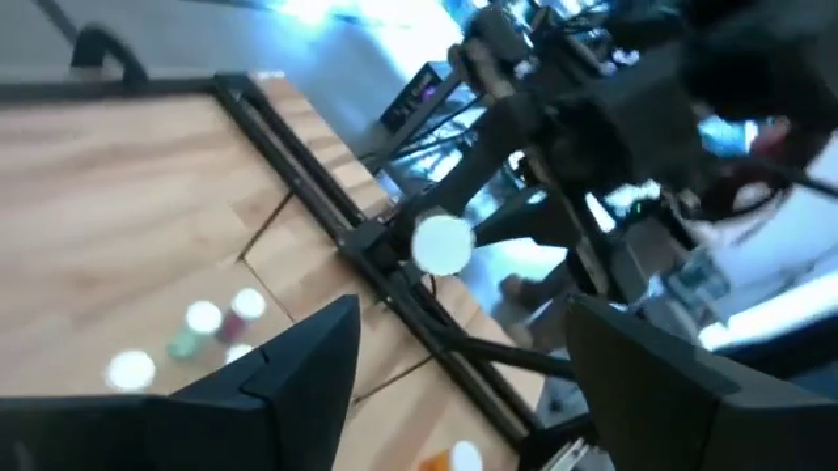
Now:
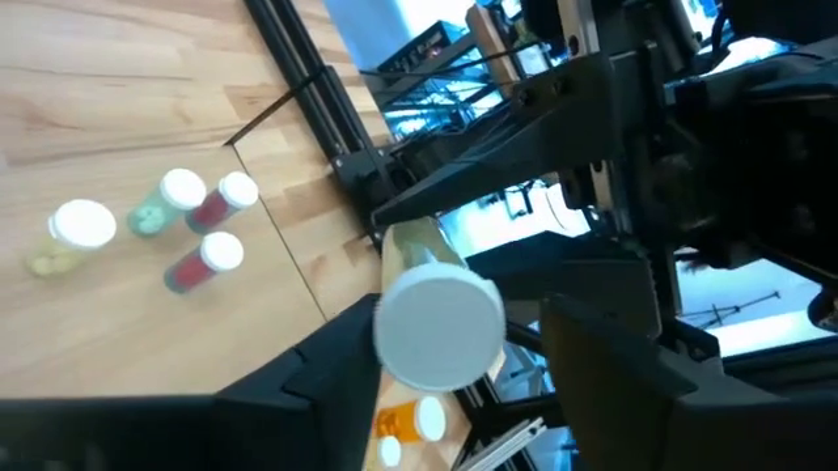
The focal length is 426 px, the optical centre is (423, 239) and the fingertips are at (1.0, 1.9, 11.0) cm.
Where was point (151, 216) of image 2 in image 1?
[184, 342]
